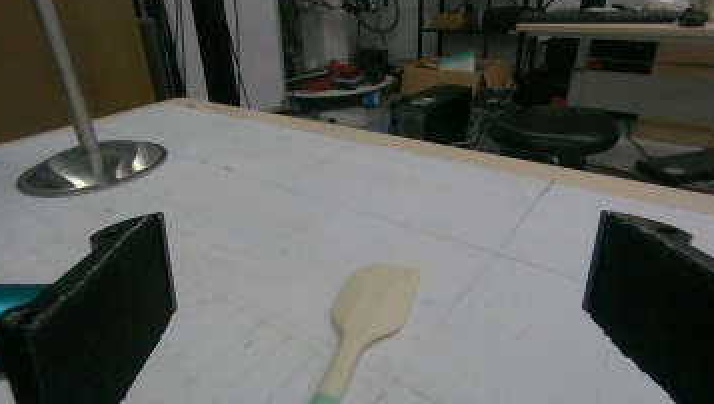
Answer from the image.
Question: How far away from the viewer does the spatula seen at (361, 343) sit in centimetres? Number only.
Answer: 21.9

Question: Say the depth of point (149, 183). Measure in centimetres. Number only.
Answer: 41.1

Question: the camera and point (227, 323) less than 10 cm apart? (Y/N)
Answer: N.

